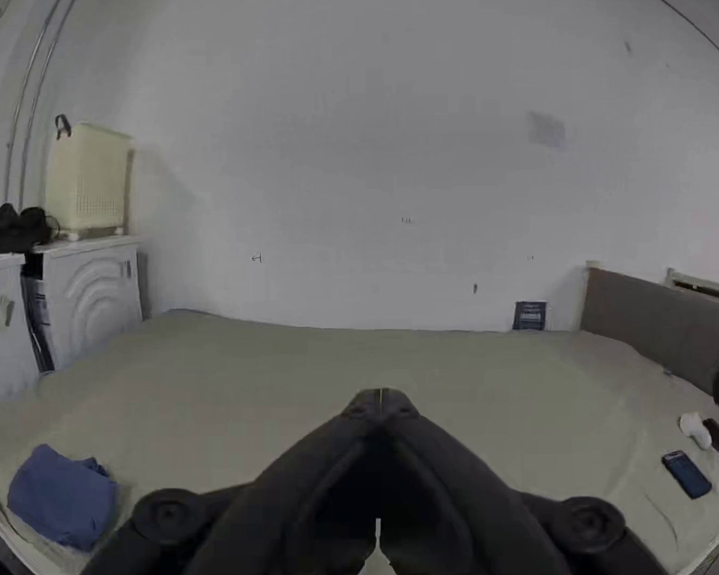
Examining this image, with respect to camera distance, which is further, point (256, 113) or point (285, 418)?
point (256, 113)

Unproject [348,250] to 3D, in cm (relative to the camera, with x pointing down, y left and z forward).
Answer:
(-15.6, 4.9, 128.4)

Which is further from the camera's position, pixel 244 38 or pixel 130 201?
pixel 130 201

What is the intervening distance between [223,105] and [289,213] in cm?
62.1

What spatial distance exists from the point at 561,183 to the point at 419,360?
109.6cm

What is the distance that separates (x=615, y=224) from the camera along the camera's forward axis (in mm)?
1225

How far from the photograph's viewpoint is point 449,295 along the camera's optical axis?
51.83 inches

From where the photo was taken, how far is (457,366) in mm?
933

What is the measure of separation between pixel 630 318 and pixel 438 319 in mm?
845

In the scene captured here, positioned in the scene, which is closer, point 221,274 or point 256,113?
point 256,113

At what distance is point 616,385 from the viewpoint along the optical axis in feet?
2.21

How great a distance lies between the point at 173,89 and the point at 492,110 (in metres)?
1.56

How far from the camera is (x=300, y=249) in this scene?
4.223 feet

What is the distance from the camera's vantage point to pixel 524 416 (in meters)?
0.63

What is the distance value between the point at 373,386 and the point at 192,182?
1188 mm

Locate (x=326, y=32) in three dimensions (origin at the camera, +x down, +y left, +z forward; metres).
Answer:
(-1.162, 0.177, 1.067)

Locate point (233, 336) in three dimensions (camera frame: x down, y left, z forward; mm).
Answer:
(185, 470, 1071)

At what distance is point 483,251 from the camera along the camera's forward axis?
127.6 cm

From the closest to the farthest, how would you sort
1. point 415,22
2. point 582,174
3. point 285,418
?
point 285,418
point 415,22
point 582,174

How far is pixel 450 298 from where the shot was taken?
4.330 ft

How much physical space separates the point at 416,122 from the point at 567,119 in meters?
0.81

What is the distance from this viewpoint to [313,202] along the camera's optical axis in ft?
4.08

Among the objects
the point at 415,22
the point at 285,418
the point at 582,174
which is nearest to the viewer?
the point at 285,418
